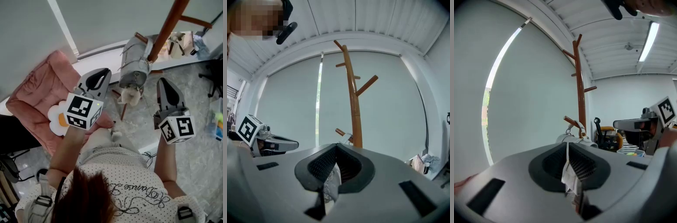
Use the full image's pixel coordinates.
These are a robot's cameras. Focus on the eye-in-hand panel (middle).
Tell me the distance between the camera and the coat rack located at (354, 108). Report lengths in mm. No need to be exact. 238
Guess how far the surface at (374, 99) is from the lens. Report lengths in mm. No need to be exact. 747
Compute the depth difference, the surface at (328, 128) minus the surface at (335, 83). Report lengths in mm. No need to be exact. -120
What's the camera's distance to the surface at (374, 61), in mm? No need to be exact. 896
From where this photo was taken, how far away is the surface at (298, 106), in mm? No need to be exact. 822
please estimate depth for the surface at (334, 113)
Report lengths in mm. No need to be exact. 742
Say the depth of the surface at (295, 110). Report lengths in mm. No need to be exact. 817
